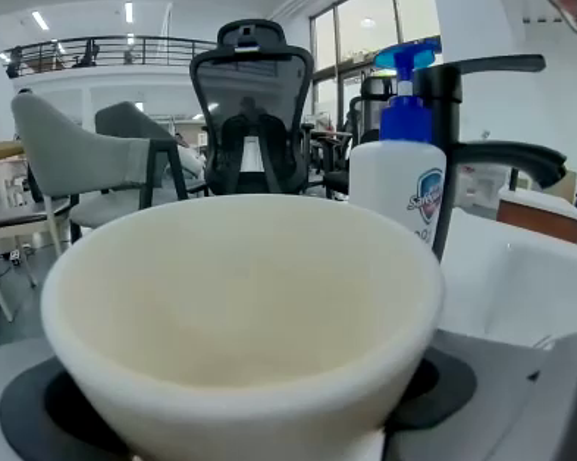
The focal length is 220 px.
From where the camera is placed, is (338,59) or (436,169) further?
(338,59)

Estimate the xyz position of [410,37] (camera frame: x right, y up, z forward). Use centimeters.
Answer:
(234.8, 336.8, 299.7)

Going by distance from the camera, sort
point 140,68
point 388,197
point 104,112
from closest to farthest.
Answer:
point 388,197 → point 104,112 → point 140,68

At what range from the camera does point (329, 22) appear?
412.8cm

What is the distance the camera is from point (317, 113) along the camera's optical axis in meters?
5.18

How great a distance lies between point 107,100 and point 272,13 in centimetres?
475.1

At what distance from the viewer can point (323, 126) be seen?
4.82 meters

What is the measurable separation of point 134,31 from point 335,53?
207.68 inches

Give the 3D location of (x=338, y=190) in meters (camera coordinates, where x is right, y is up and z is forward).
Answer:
(0.267, 0.211, 1.168)

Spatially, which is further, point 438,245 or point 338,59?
point 338,59

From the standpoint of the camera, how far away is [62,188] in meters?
0.36

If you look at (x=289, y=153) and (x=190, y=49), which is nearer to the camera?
(x=289, y=153)

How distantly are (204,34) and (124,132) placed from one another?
584.6 centimetres

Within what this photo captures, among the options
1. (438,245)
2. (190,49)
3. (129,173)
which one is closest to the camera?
(438,245)

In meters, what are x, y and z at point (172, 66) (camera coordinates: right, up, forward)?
(-2.575, 3.800, 3.879)

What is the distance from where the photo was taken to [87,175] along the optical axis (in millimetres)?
377

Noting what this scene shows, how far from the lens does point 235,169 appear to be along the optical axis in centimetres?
91.7

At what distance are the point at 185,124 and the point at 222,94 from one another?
5.26m

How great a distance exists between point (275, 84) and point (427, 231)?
0.91 meters

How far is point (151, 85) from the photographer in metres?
3.96

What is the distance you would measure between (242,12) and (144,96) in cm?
337.8

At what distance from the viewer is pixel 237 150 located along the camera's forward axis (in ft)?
2.97

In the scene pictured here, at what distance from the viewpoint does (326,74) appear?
4.66 metres
